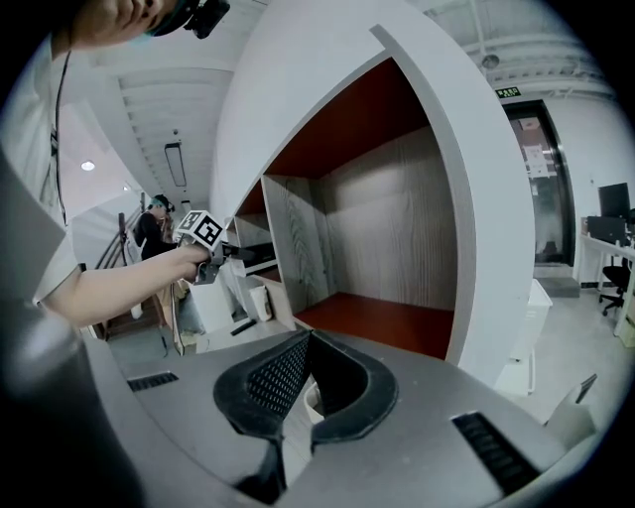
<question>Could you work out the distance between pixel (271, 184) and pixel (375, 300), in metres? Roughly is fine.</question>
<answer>0.29 m</answer>
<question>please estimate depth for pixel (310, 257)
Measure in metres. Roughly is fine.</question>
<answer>0.31 m</answer>
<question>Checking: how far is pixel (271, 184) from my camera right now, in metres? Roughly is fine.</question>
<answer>0.26 m</answer>
